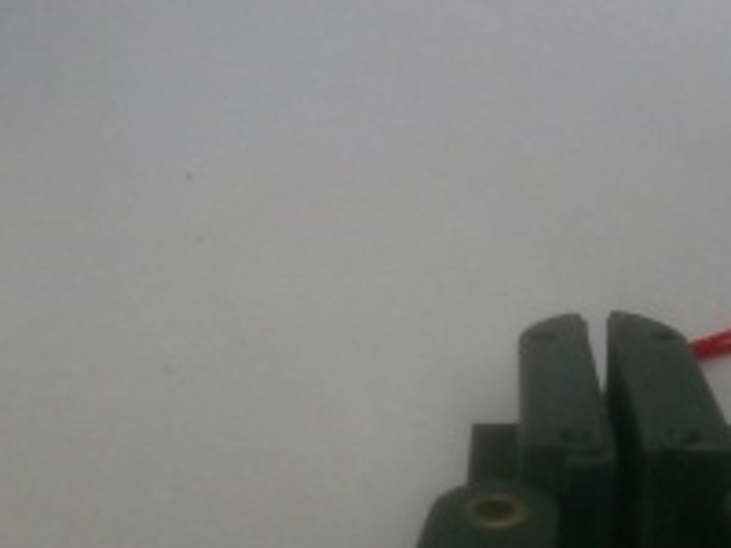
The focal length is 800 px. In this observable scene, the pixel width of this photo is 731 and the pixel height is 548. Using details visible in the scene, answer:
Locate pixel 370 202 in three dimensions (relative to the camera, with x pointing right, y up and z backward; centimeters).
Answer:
(0.2, 1.2, -14.3)

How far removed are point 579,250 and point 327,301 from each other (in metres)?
0.042

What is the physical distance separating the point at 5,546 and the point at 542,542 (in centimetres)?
9.2

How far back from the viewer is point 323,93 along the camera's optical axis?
159 mm

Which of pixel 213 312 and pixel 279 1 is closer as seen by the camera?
pixel 213 312

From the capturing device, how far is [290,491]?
0.118 metres

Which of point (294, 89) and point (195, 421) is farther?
point (294, 89)

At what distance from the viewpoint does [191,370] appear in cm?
13.3

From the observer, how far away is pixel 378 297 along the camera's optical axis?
132 millimetres

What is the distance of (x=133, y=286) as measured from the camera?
0.473 ft

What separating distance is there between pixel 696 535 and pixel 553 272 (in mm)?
64

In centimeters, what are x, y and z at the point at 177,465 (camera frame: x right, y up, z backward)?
(-2.7, -2.9, -12.4)

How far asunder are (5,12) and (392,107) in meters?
0.093

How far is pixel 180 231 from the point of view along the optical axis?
148 mm

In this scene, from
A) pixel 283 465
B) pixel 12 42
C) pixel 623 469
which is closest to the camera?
pixel 623 469

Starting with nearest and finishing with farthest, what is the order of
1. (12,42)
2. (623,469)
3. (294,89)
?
1. (623,469)
2. (294,89)
3. (12,42)

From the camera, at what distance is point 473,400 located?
0.118 meters

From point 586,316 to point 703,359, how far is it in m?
0.019

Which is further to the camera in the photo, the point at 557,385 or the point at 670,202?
the point at 670,202

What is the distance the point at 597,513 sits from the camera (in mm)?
71

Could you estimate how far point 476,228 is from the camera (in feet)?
0.441

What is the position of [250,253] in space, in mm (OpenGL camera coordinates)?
(-19, 3, -142)
